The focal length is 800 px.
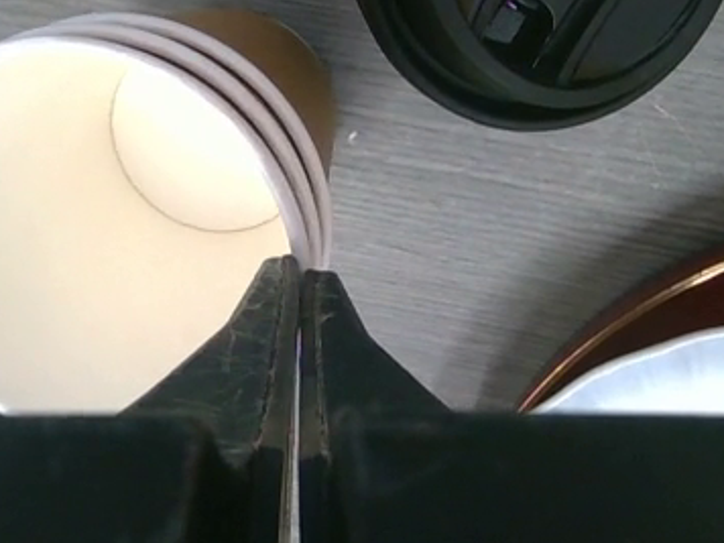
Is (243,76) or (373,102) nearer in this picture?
(243,76)

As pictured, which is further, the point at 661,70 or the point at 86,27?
the point at 661,70

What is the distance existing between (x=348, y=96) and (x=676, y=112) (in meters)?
0.100

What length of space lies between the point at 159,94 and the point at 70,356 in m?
0.069

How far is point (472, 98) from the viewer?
7.32 inches

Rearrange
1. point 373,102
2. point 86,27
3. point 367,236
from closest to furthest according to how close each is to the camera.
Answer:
point 86,27 → point 373,102 → point 367,236

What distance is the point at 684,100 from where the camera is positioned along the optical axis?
0.790 ft

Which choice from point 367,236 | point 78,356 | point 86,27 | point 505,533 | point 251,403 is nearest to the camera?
point 505,533

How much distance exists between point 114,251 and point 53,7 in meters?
0.099

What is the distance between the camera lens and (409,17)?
0.570 feet

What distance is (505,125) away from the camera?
189 mm

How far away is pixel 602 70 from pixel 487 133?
0.250 feet

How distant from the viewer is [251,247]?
21.5cm

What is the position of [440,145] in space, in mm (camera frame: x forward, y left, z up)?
(255, -25, 41)

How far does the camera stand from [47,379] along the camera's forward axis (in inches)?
6.93

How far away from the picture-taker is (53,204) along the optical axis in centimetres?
18.8

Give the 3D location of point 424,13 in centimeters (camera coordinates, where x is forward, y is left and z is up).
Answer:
(16.6, -1.3, 5.5)

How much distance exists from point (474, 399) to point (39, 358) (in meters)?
0.169

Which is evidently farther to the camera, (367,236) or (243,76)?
(367,236)

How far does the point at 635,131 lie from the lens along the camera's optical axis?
0.810 ft

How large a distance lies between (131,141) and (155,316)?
0.047 meters

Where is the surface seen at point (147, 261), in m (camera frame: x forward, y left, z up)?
(0.205, 0.056, 0.003)

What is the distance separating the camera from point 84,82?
0.181 meters
